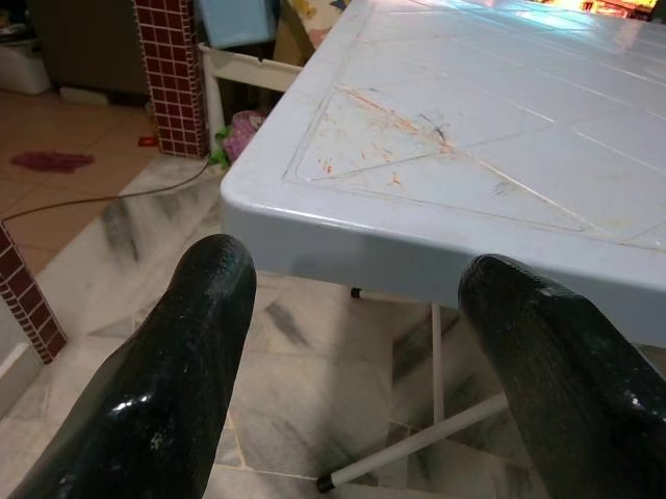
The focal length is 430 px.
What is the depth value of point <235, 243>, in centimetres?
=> Somewhere near 9.6 cm.
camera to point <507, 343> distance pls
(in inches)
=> That's 3.2 in.
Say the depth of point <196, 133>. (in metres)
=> Around 1.447 m.
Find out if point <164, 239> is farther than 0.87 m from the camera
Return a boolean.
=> True
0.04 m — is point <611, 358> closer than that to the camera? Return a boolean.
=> False
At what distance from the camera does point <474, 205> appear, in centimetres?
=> I'd estimate 23.2 cm.
